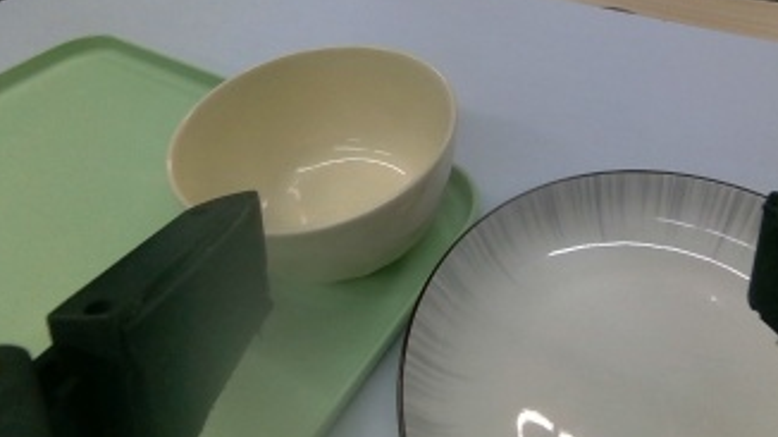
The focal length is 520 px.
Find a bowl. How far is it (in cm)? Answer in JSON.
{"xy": [320, 132], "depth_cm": 27.7}
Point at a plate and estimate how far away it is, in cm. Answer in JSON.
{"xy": [593, 354], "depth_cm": 19.8}
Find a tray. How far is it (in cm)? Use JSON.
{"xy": [65, 122], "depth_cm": 34.0}
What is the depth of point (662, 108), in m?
0.307
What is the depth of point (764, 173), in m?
0.264
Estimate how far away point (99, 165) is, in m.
0.304
